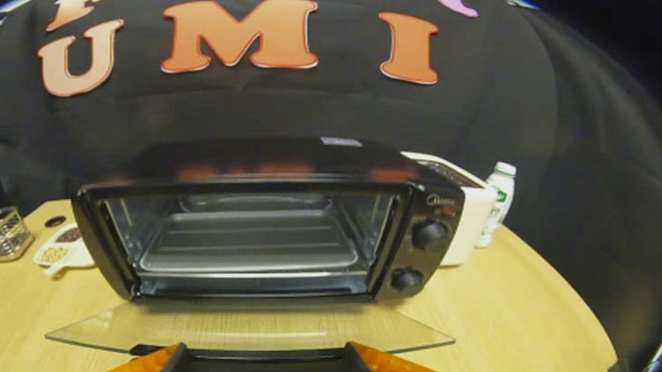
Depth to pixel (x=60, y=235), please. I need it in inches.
About 16.7 in.
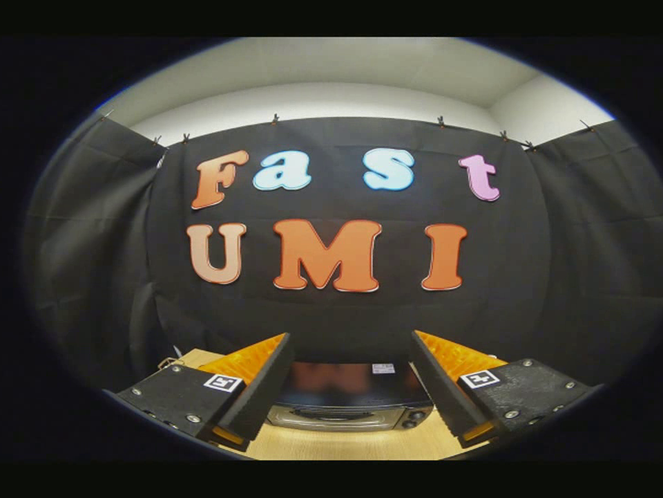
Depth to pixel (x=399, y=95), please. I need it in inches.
About 49.6 in.
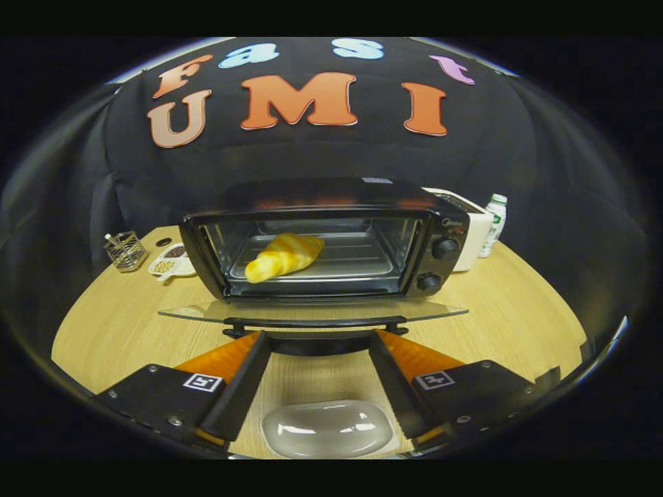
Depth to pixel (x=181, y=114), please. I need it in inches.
About 21.6 in.
